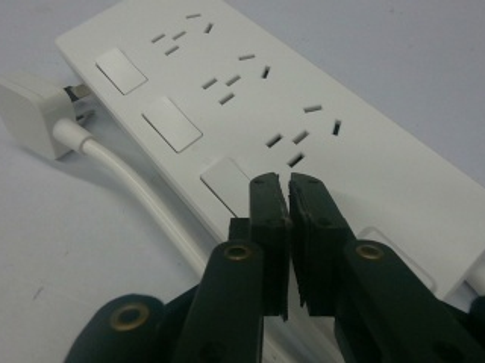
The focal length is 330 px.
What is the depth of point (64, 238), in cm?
15.0
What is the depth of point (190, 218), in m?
0.149
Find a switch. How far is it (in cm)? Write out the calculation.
Position in the image: (226, 182)
Edges: (220, 199), (244, 176)
Apparent size = √((244 - 220)² + (199 - 176)²) = 33 px
True size ≈ 1.3 cm
Distance from the camera = focal length · true size / apparent size = 330 · 1.3 / 33 = 13.0 cm
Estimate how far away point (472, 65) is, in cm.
18.1
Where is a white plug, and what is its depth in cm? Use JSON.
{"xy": [28, 114], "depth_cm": 14.8}
